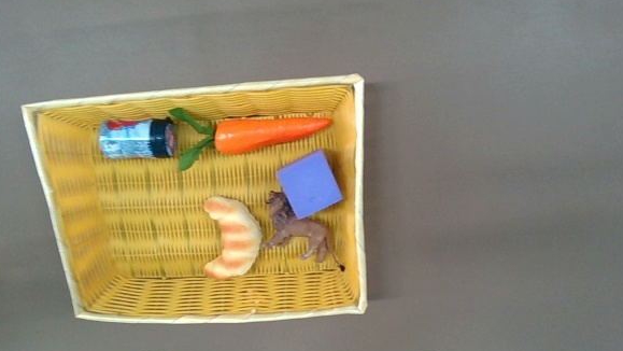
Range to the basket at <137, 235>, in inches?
Estimated at 22.8 in.

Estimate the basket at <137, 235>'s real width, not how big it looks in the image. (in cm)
Around 38.5 cm across.

